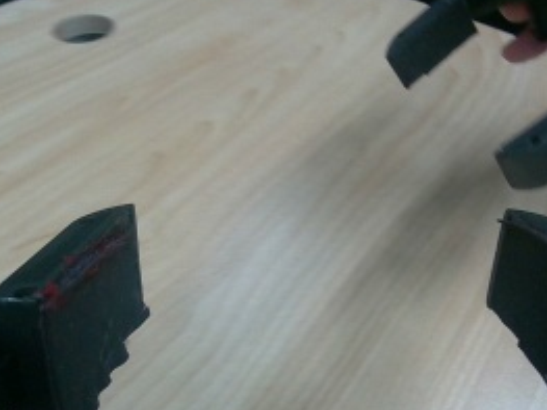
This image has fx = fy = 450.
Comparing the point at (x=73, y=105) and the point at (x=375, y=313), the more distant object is the point at (x=73, y=105).
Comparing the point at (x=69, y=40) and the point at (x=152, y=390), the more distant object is the point at (x=69, y=40).
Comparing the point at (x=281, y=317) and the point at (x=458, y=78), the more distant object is the point at (x=458, y=78).
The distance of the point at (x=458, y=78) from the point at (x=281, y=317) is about 25.6 centimetres.
